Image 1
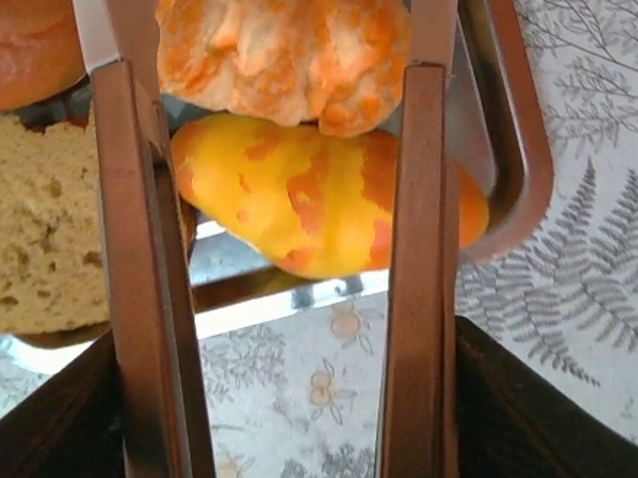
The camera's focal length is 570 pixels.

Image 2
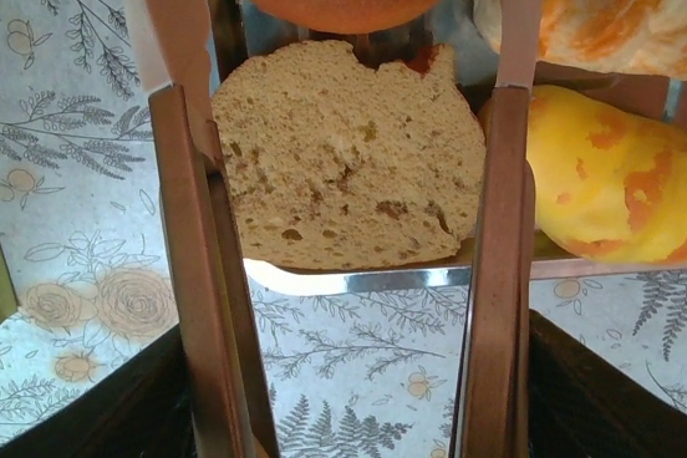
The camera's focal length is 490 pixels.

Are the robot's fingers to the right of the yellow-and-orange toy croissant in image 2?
No
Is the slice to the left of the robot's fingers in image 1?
Yes
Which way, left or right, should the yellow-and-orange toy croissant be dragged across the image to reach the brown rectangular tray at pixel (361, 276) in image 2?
left
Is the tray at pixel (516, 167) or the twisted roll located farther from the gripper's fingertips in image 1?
tray
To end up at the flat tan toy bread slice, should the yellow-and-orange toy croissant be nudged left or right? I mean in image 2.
left
